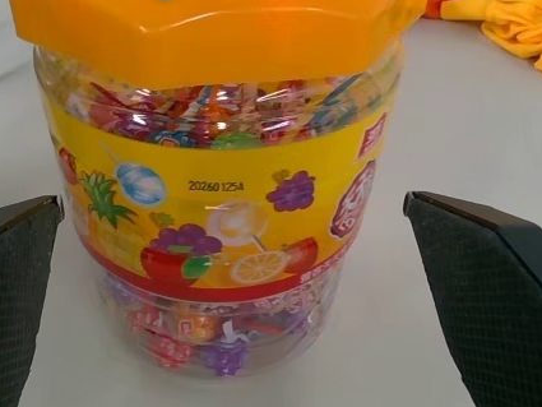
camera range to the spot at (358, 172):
183 millimeters
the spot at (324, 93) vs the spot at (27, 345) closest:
the spot at (27, 345)
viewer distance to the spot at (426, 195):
103 millimeters
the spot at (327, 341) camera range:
283 millimeters
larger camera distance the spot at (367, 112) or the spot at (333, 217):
the spot at (333, 217)
